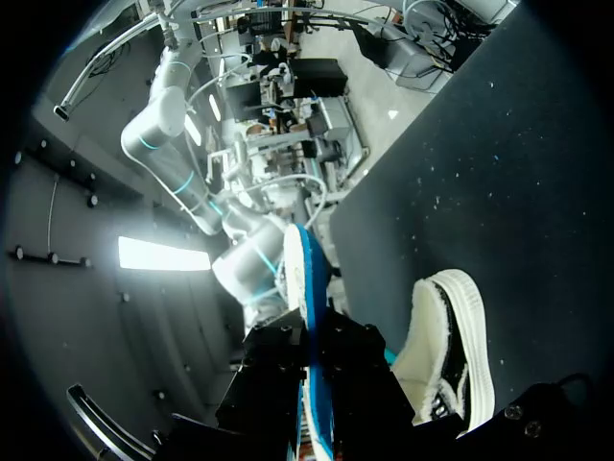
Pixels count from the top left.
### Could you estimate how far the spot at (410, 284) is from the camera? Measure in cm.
29.3 centimeters.

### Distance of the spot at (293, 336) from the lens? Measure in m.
0.079 meters.

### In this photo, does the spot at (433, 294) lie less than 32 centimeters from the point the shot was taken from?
Yes.

